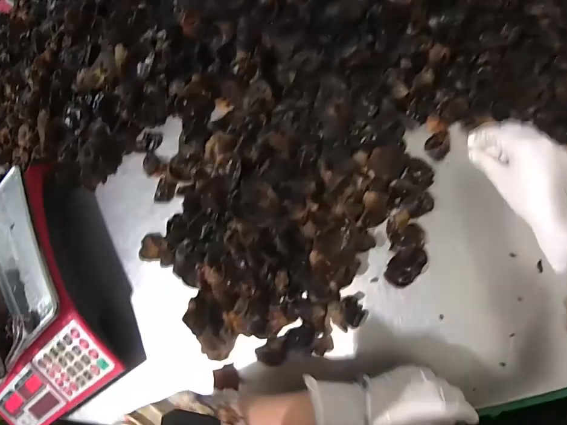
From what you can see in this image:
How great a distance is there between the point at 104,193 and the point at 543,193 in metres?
0.531

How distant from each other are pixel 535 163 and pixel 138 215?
455 millimetres

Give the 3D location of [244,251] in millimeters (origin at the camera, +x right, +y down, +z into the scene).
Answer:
(-42, 41, 396)

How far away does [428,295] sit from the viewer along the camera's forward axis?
1.200ft

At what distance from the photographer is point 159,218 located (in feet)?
1.526

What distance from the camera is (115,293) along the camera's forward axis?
450 mm

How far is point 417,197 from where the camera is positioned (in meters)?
0.373

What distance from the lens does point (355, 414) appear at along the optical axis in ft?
0.826

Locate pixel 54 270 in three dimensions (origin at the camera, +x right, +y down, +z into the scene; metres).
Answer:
(-0.281, 0.057, 0.383)

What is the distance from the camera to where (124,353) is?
41.7cm

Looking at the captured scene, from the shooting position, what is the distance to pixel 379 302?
37.8 centimetres

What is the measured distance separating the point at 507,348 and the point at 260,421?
10.97 inches

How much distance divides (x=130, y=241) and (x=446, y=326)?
15.83 inches

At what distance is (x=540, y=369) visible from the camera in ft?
1.130

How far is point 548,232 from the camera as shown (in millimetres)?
247

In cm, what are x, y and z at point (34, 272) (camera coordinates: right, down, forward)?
(-30.6, 5.7, 37.1)

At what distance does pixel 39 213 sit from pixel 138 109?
0.616 feet

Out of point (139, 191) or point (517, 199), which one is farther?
point (139, 191)

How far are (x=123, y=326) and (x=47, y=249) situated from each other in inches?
5.51
